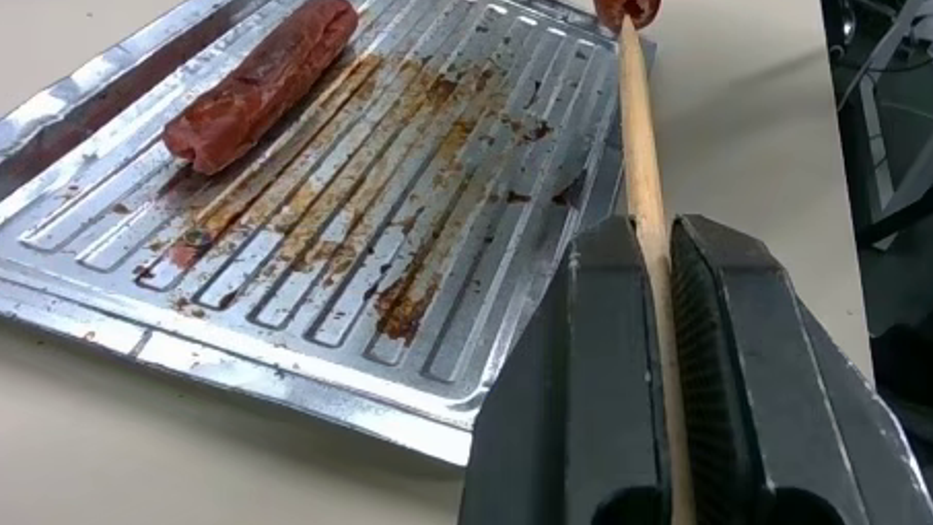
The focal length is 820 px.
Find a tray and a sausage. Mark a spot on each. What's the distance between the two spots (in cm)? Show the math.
Tray: pixel (353, 278), depth ≈ 18.5 cm
Sausage: pixel (237, 110), depth ≈ 20.3 cm
Difference across the image ≈ 5.3 cm
Depth difference = 20.3 − 18.5 = 1.8 cm
Distance = √(difference across the image² + depth difference²) = √(5.3² + 1.8²) = 5.6 cm
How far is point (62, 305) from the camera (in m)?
0.154
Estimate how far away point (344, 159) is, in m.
0.217
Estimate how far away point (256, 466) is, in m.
0.145
